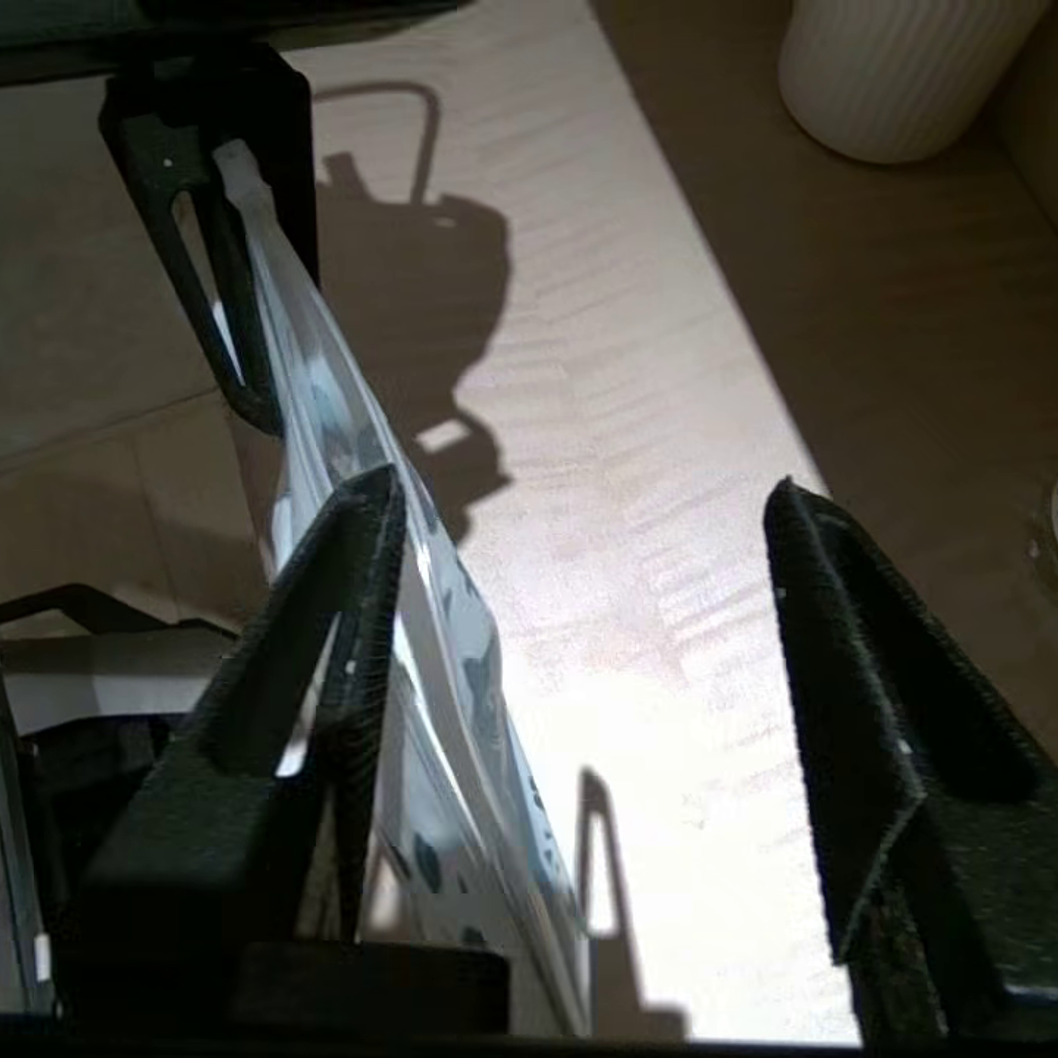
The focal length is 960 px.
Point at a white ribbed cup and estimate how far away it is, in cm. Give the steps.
Position in the image: (901, 66)
Opposite edges: (779, 83), (998, 83)
Size in pixels = 998 - 779 = 219 px
True size ≈ 8.7 cm
Distance = focal length × true size / size in pixels = 960 × 8.7 / 219 = 38.1 cm
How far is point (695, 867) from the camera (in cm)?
30.8
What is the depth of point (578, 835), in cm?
30.9
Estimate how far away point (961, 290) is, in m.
0.40
